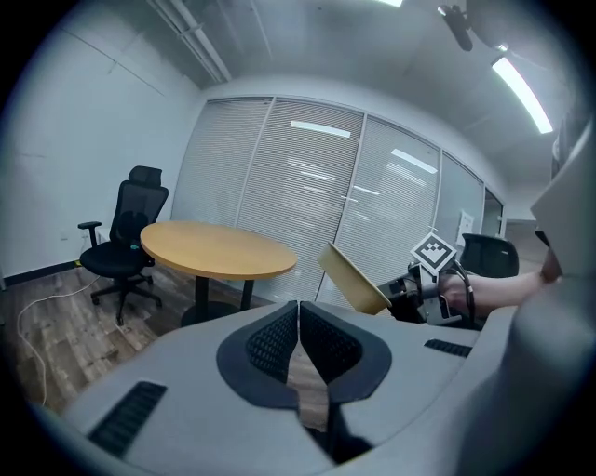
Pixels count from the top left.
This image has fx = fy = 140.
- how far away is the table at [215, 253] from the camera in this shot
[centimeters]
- Around 61.2 centimeters.
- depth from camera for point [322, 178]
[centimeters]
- The camera is 144.6 centimeters from point [322, 178].
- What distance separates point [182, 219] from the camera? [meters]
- The depth is 1.582 meters.
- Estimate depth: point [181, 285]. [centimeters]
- I'd estimate 124.9 centimeters.
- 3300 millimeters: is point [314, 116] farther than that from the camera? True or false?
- false
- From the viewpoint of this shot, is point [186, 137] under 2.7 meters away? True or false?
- true
